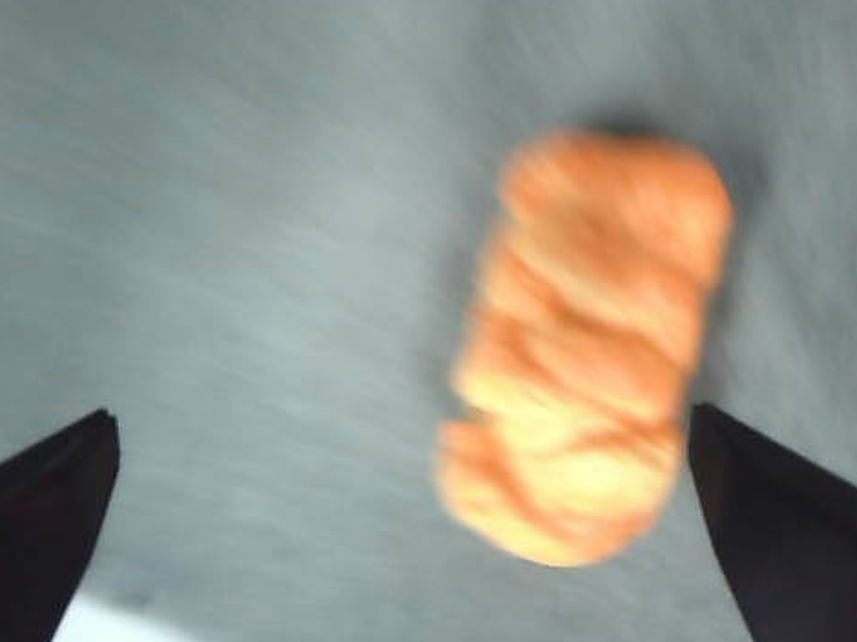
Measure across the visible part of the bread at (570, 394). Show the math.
True size ≈ 11.5 cm
Edges: (535, 560), (626, 138)
Apparent size = sqrt((626 - 535)^2 + (560 - 138)^2) = 432 px
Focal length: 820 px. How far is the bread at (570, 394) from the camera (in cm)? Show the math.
Depth = focal length * true size / apparent size = 820 * 11.5 / 432 = 21.8 cm
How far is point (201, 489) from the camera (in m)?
0.273
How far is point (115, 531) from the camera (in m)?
0.281
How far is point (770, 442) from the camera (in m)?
0.108
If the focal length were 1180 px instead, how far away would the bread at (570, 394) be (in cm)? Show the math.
Depth = focal length * true size / apparent size = 1180 * 11.5 / 432 = 31.4 cm
